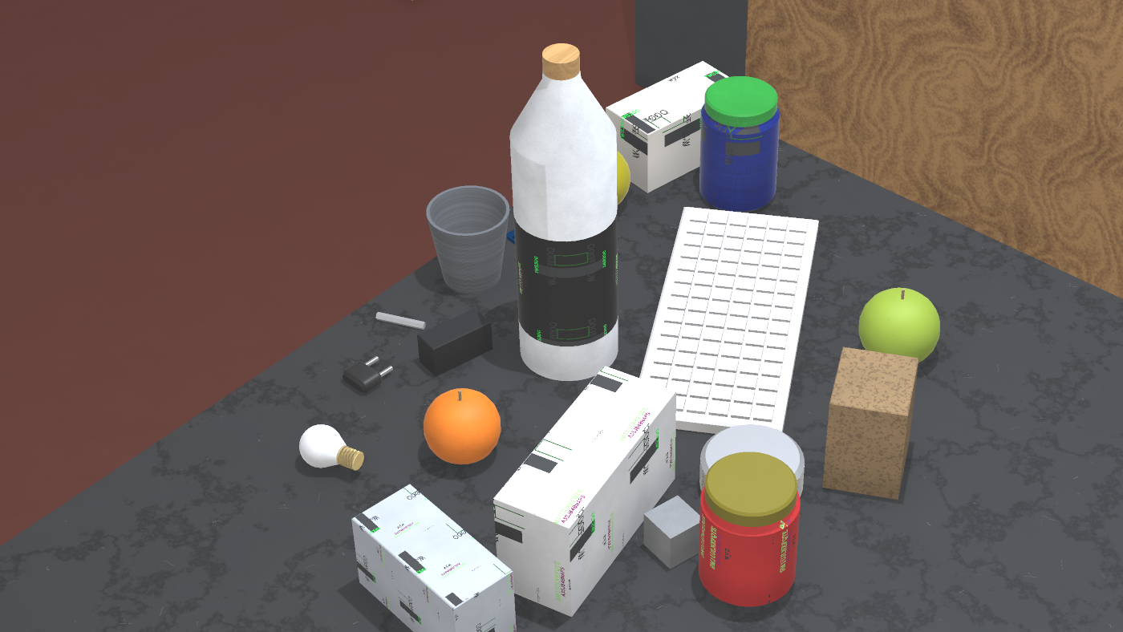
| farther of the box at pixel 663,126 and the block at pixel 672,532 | the box |
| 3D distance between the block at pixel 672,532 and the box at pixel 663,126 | 0.51 m |
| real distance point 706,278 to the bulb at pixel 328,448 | 0.40 m |
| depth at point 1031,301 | 1.86 m |
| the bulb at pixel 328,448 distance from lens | 1.69 m |
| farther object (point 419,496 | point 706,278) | point 706,278 |
